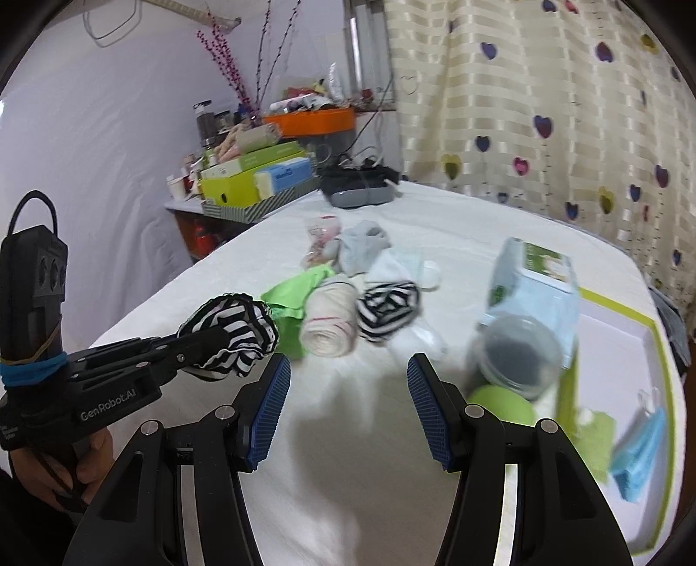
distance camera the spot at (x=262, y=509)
134 mm.
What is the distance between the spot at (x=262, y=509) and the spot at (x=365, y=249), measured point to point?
284 mm.
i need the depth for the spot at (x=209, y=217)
984 mm.
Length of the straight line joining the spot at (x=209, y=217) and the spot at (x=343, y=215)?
773 mm.
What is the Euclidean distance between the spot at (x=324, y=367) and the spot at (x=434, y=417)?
162 mm.
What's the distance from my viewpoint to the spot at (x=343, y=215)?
482 mm.
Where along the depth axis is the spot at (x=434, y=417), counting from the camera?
80 mm.
